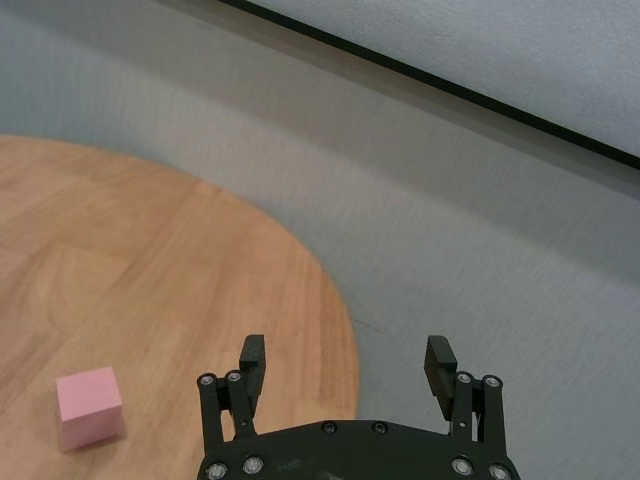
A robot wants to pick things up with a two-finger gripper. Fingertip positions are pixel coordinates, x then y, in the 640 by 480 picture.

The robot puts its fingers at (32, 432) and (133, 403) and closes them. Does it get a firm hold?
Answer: Yes

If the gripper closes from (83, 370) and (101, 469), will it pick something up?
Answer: Yes

